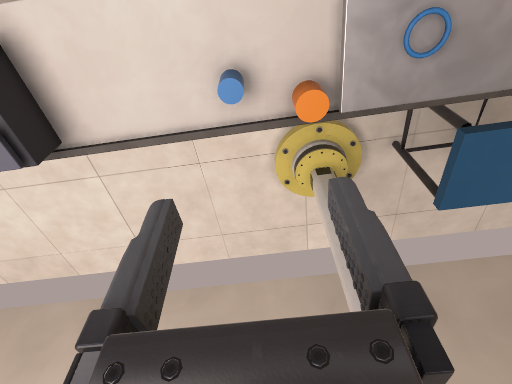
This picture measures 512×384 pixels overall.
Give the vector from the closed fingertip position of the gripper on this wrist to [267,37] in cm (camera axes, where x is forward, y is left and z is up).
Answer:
(19.1, -1.5, 18.0)

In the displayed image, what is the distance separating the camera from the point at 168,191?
1.310 meters

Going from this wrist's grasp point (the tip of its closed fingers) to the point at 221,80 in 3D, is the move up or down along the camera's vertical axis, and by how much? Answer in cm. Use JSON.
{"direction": "up", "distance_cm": 13.0}

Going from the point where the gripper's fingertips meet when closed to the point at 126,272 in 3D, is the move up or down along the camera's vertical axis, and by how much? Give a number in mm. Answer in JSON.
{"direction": "down", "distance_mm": 23}

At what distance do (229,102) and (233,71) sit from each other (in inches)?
1.50

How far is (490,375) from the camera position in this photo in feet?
4.057

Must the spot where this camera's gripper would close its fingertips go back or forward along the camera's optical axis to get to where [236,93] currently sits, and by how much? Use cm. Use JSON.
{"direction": "forward", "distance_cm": 19.4}

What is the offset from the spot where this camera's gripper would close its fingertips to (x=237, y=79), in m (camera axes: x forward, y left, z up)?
(0.187, 0.019, 0.131)

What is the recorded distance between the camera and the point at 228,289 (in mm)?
1751

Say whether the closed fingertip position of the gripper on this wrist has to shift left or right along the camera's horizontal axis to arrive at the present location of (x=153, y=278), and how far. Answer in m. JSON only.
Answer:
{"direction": "left", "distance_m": 0.034}

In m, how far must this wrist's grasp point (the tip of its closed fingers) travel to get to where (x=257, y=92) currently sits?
0.264

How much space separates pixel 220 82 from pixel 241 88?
0.024m

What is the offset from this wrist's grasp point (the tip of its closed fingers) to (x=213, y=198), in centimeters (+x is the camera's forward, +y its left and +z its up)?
(121.3, 19.9, -2.6)

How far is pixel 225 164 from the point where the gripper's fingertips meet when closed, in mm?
1111

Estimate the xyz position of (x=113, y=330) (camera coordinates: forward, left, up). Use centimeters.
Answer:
(7.9, 4.0, -3.8)

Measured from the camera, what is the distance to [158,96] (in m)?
0.359

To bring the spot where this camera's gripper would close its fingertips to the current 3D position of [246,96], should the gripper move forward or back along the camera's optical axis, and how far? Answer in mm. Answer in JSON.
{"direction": "forward", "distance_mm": 232}

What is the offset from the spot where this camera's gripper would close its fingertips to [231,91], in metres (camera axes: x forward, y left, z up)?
(0.193, 0.026, 0.119)

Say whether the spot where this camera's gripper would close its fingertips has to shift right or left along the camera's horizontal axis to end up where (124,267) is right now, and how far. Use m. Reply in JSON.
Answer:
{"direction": "left", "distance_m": 0.044}

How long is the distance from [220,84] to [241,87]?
0.024 m
